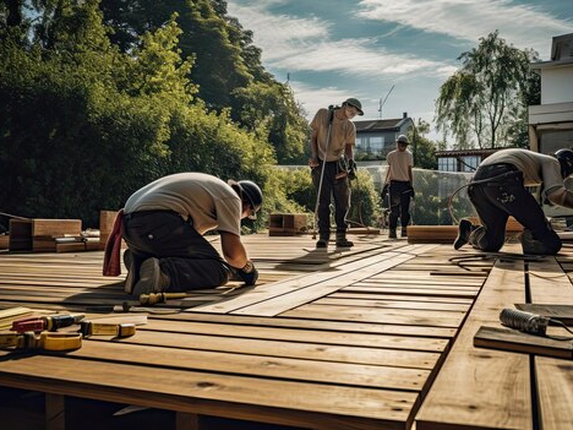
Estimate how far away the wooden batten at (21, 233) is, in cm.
612.9
